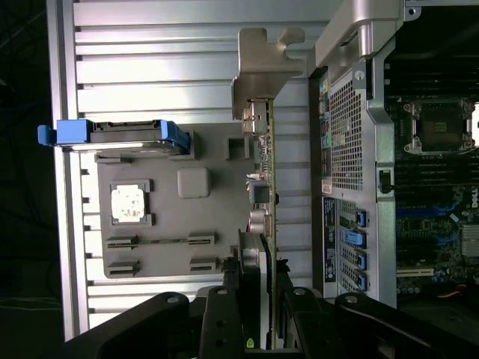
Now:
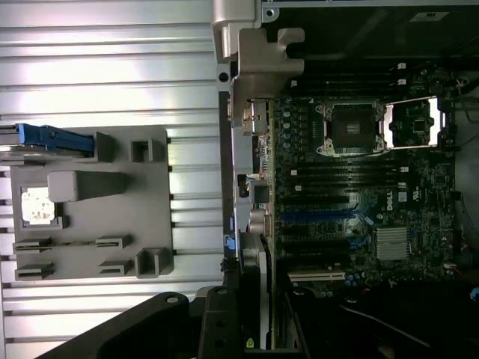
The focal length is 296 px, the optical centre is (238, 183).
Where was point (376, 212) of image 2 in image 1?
[462, 209]
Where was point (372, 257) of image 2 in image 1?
[457, 254]
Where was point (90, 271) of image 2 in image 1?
[177, 269]
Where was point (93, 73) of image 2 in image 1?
[179, 71]
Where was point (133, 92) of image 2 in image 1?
[220, 89]
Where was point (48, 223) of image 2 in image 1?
[137, 220]
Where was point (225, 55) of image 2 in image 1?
[363, 54]
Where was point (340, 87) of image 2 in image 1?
[428, 86]
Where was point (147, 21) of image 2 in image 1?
[234, 19]
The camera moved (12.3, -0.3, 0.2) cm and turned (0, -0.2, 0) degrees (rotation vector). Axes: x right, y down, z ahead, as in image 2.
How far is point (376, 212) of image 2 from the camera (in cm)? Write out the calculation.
Same point in image 1: (462, 209)
Lens distortion: small
Without the rotation = (462, 209) rotated by (0, 0.2, 0) degrees = (464, 209)
Disparity in x = 464 - 376 = 88 px
Pixels from centre = 464 - 238 = 226 px
Depth = (focal length * move right - pixels from centre * move ahead) / disparity = (296 * 12.3 - 226 * 0.2) / 88 = (3640.8 - 45.2) / 88 = 3595.6 / 88 = 40.9 cm
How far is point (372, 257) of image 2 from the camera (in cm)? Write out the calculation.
Same point in image 1: (457, 254)
Lens distortion: small
Without the rotation = (457, 254) rotated by (0, 0.2, 0) degrees = (459, 254)
Disparity in x = 459 - 372 = 87 px
Pixels from centre = 459 - 238 = 221 px
Depth = (focal length * move right - pixels from centre * move ahead) / disparity = (296 * 12.3 - 221 * 0.2) / 87 = (3640.8 - 44.2) / 87 = 3596.6 / 87 = 41.3 cm
